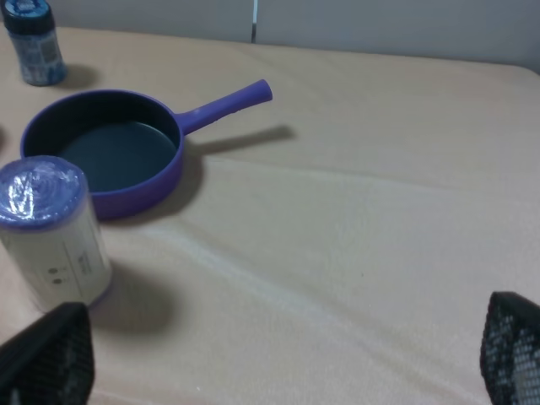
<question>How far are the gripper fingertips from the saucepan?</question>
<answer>440 millimetres</answer>
